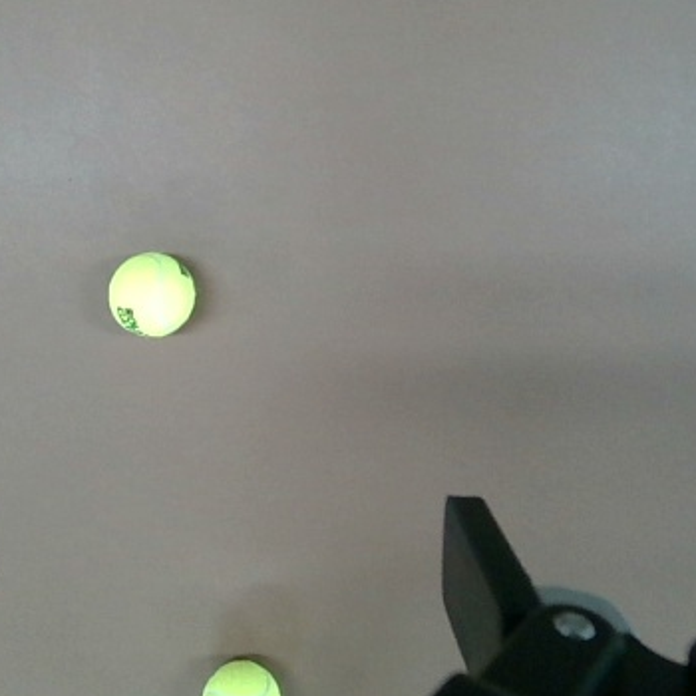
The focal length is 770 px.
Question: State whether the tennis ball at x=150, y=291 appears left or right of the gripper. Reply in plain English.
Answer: It's left for the tennis ball at x=150, y=291.

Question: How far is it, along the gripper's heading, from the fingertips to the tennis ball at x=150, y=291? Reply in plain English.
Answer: That'd be 0.429 m.

